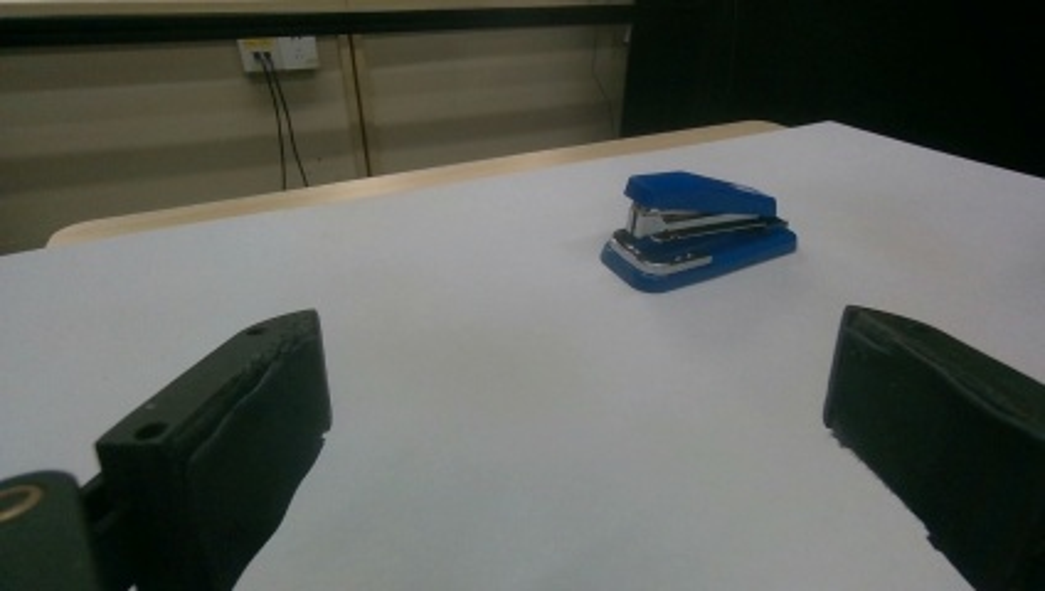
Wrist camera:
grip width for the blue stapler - 6.3 centimeters.
